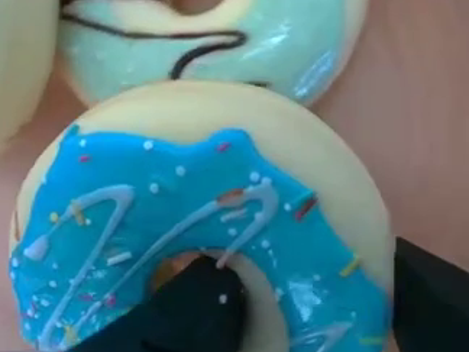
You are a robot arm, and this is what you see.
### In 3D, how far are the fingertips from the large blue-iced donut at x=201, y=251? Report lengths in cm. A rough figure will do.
3 cm

